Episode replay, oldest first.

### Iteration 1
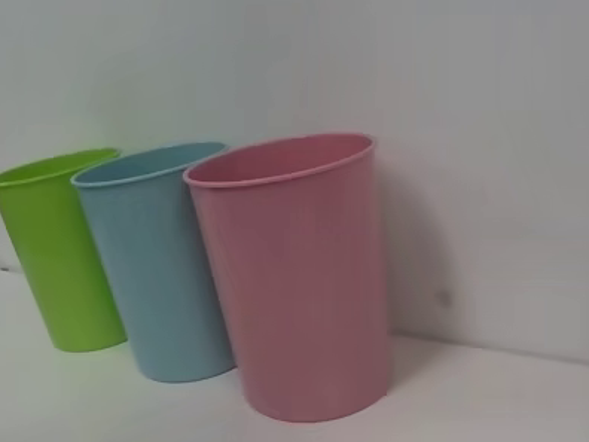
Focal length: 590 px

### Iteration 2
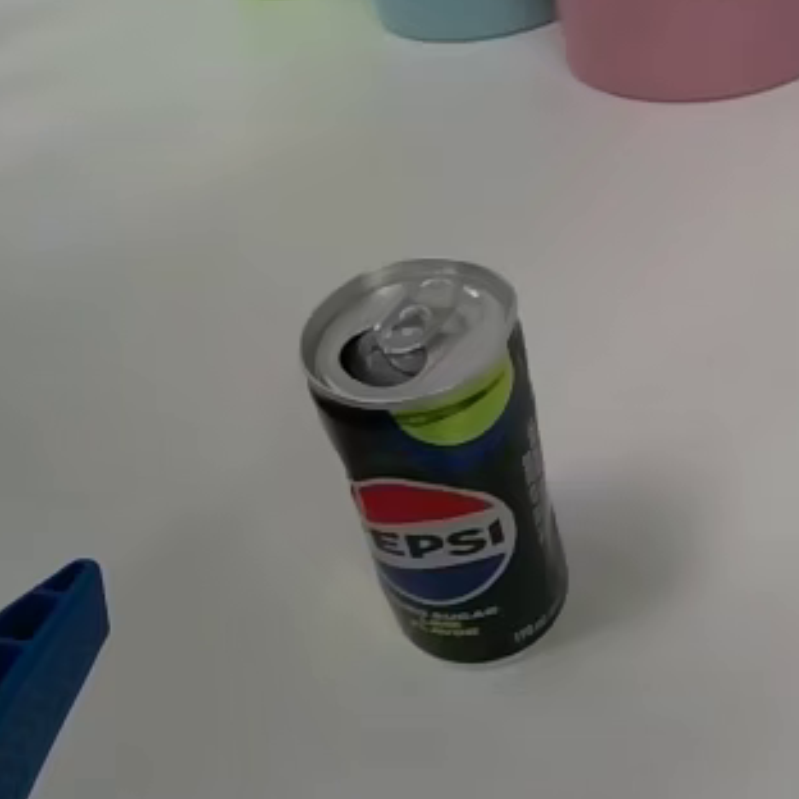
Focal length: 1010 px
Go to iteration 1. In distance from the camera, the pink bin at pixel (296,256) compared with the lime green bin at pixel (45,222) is closer.
